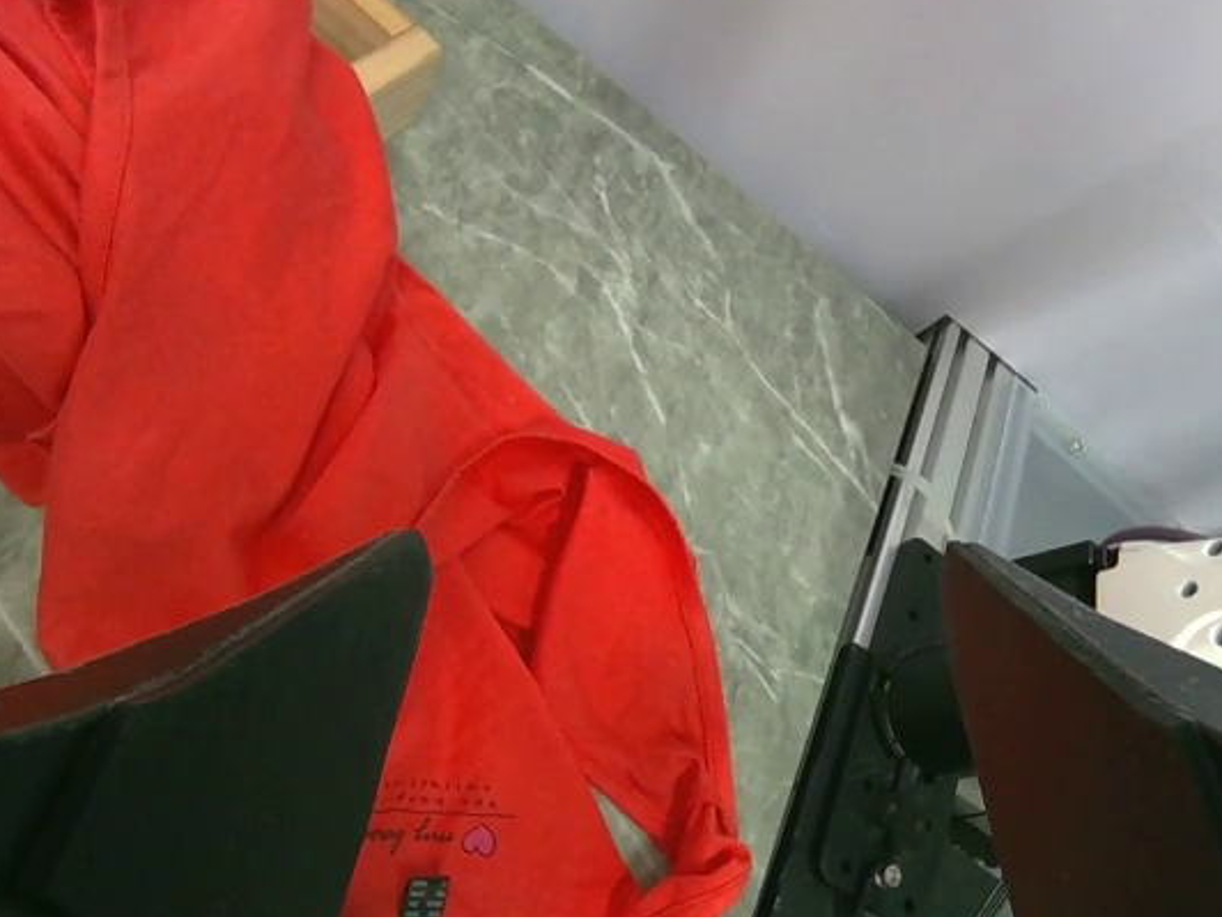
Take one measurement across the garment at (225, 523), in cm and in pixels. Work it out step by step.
True size ≈ 20.4 cm
Edge pixels: (44, 652), (482, 341)
Size in pixels = √((482 - 44)² + (652 - 341)²) = 537 px
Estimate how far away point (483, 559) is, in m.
0.367
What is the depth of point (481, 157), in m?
0.473
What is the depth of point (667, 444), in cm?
46.5
